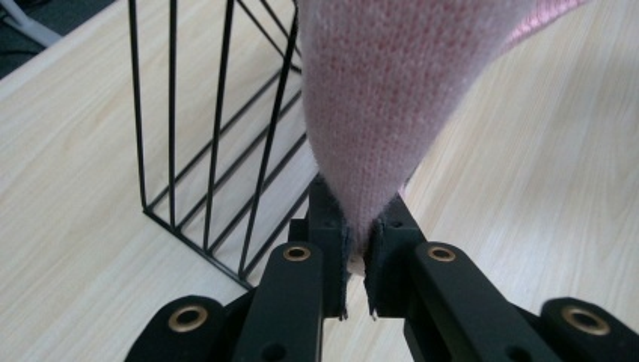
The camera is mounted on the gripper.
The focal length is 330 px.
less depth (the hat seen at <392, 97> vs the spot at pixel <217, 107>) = The hat seen at <392, 97>
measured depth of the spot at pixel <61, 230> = 254 millimetres
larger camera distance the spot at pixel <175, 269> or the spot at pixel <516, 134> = The spot at pixel <516, 134>
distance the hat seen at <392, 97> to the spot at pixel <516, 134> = 285 millimetres
